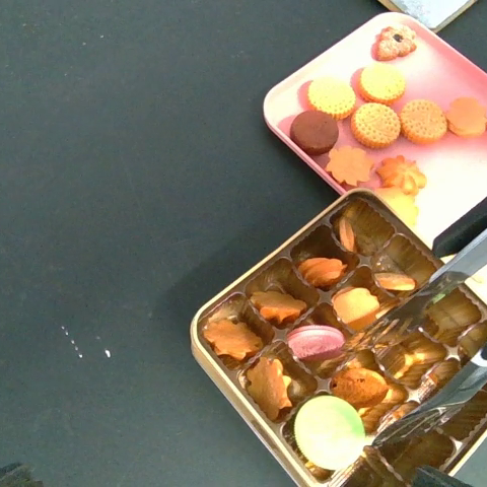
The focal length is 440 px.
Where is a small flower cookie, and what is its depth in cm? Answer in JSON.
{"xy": [396, 41], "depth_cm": 46.5}
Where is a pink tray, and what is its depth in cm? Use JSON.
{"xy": [464, 164], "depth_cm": 42.1}
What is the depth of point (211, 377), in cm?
31.2
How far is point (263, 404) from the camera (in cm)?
29.2
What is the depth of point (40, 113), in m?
0.42
